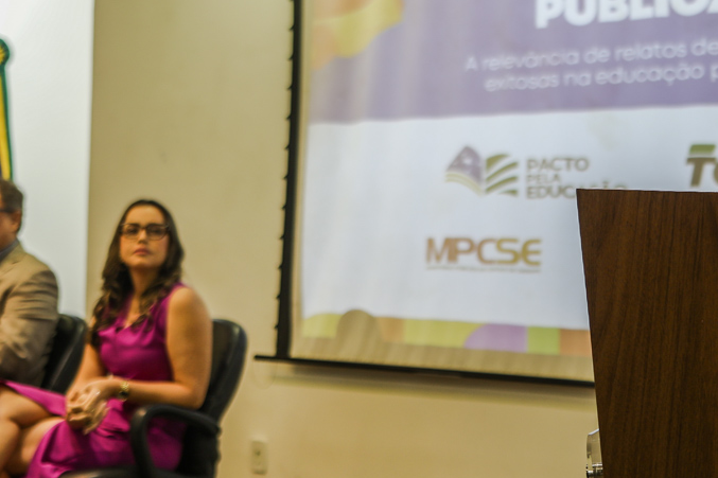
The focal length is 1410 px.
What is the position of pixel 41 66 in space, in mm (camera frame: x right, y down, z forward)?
(-1774, -969, 7906)

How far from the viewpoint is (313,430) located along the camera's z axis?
4887mm

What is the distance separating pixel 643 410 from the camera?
1.40m

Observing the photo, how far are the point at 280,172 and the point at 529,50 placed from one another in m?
1.14

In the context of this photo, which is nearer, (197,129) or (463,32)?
(463,32)

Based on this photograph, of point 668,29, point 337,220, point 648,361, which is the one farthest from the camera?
point 337,220

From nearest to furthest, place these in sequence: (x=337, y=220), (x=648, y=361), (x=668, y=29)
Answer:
(x=648, y=361)
(x=668, y=29)
(x=337, y=220)

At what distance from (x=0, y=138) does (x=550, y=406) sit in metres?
3.61

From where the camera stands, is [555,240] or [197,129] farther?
[197,129]

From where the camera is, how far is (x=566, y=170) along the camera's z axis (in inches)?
165

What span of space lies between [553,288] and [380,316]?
0.68 m

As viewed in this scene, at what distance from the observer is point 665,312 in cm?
138

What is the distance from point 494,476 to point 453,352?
1.30 feet

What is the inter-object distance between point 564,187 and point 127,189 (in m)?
2.05

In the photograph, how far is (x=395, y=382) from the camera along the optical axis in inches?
183

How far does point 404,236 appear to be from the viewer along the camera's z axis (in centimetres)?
458

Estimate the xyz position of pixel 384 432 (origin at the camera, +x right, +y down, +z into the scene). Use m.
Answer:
(0.09, 0.63, 4.68)

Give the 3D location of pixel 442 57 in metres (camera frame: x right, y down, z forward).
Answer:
(0.27, -0.58, 4.51)

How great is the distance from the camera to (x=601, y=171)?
411cm

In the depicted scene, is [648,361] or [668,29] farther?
[668,29]

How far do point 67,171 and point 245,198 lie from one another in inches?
120

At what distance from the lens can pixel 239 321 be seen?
16.8ft

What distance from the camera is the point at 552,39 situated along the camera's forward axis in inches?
167
